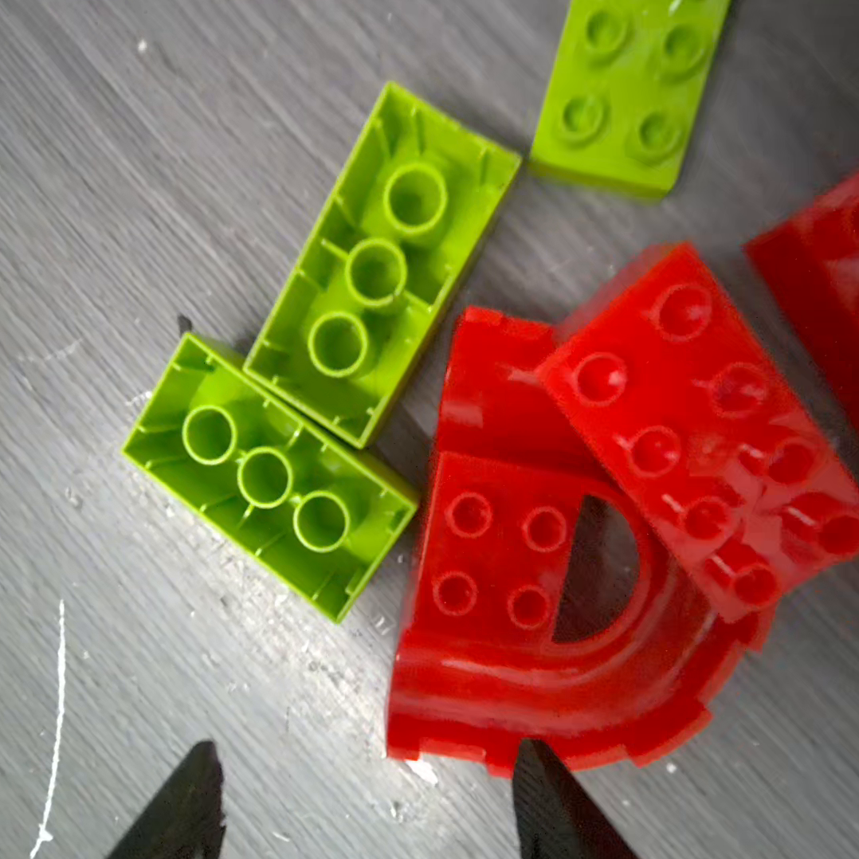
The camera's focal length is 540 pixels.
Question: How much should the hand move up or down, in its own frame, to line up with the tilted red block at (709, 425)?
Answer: 4.9 cm up

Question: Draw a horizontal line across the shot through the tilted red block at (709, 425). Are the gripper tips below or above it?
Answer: below

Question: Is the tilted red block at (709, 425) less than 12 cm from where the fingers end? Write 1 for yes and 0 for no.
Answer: 1

